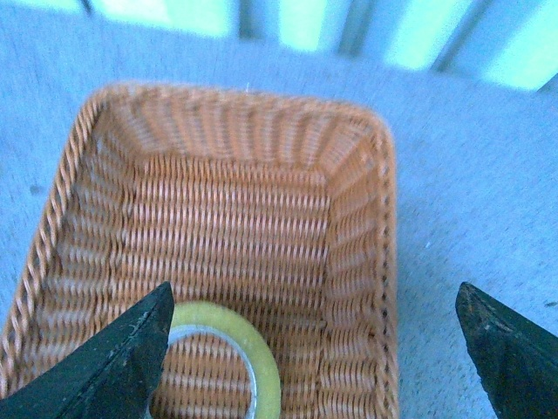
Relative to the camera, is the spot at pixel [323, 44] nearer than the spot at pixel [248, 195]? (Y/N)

N

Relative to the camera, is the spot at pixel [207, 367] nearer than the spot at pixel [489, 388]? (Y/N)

N

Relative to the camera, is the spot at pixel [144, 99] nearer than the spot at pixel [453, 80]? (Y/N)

Y

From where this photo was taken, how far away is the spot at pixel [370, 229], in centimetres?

24.3 centimetres

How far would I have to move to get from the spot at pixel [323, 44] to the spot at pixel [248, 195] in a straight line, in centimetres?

19.6 centimetres

